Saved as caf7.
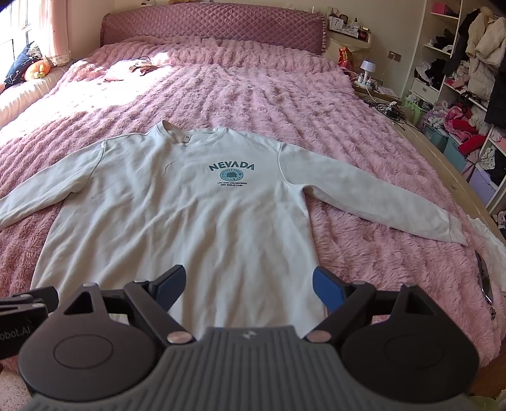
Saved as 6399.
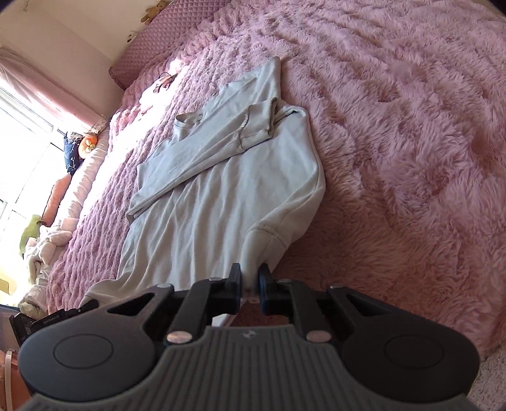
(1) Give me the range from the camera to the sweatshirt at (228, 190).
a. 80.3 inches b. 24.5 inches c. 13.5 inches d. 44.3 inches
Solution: c
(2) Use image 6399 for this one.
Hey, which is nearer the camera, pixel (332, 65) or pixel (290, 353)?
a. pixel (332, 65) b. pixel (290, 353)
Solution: b
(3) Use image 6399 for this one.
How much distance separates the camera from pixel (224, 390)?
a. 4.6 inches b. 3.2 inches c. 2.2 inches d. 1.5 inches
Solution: d
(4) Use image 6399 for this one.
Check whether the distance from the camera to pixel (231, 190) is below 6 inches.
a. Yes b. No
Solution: b
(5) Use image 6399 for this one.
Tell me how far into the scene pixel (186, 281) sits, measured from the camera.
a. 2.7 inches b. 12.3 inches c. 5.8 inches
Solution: b
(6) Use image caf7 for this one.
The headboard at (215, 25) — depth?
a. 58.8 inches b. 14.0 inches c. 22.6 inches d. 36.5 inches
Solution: a
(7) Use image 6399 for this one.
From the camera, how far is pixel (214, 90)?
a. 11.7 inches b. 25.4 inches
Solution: b
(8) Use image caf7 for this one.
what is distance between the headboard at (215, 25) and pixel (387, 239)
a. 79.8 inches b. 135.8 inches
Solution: a
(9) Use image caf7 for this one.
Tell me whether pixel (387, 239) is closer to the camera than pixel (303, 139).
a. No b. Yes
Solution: b
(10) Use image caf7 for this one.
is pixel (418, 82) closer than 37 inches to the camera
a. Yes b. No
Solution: b
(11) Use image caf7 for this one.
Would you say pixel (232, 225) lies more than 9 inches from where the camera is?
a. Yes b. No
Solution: a
